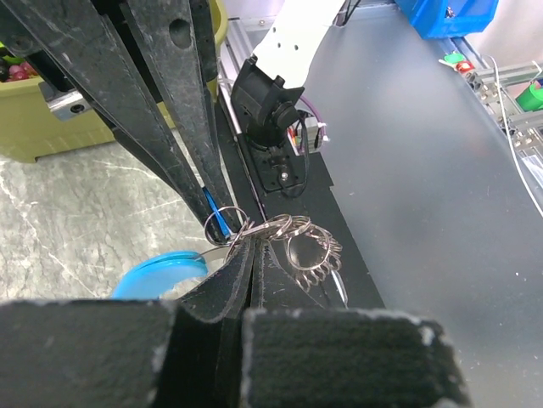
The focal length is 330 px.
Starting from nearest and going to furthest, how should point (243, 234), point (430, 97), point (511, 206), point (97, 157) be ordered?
point (243, 234), point (97, 157), point (511, 206), point (430, 97)

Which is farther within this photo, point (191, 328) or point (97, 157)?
point (97, 157)

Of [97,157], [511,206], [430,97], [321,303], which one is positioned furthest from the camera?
[430,97]

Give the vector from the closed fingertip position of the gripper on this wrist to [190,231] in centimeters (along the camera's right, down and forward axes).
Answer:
(-11.0, 1.9, 33.3)

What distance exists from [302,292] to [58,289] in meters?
0.450

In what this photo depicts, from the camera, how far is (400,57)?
69.2cm

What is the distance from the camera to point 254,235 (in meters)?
0.144

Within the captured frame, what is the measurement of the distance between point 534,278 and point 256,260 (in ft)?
1.936

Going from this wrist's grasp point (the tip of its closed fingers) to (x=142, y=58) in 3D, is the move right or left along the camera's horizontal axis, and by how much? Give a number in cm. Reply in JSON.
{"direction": "left", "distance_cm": 3.6}

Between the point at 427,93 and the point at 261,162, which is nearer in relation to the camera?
the point at 261,162

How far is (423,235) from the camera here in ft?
1.717

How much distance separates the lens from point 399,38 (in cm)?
71.6

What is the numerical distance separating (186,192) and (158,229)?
0.377 meters

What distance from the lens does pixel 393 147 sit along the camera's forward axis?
0.589 meters

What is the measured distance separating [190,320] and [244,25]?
74.5 cm

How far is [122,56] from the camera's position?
0.099 m

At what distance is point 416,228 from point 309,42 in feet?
1.066

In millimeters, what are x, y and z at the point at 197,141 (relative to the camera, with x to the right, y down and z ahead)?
(-26, -23, 118)

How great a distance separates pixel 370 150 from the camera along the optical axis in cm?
58.0

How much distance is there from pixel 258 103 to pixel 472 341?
0.442 metres

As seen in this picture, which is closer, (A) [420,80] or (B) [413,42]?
(A) [420,80]

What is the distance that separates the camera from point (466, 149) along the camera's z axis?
0.611m

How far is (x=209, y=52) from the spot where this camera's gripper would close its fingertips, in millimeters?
91

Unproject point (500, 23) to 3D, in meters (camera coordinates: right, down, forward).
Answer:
(0.809, -0.642, 1.158)

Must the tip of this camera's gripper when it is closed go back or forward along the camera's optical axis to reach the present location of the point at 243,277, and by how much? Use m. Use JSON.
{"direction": "back", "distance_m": 0.051}

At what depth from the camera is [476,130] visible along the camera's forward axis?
0.634 m

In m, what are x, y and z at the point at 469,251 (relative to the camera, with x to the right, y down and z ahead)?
(0.316, 0.071, 0.522)
